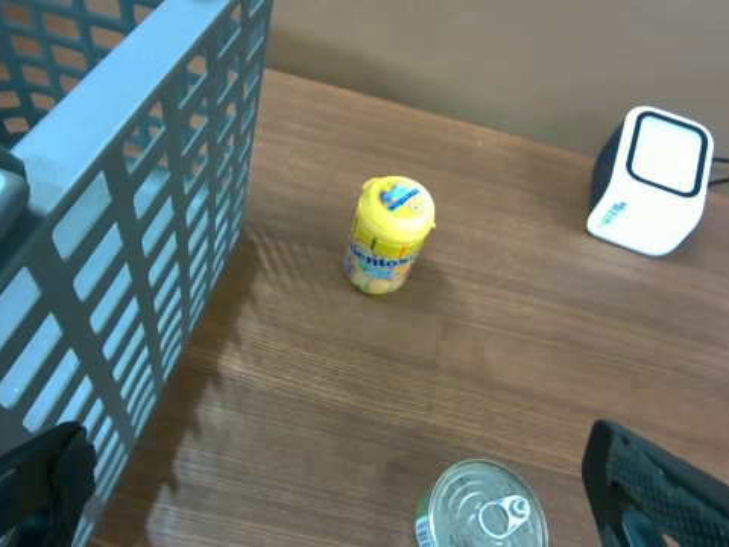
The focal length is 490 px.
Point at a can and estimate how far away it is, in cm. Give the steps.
Pixel: (479, 511)
Edge pixels: (421, 502), (538, 502)
Apparent size = 538 − 421 = 117 px
True size ≈ 7.4 cm
Distance from the camera = focal length × true size / apparent size = 490 × 7.4 / 117 = 31.0 cm
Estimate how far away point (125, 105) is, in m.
0.11
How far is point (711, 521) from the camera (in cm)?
6.3
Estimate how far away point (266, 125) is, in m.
0.53
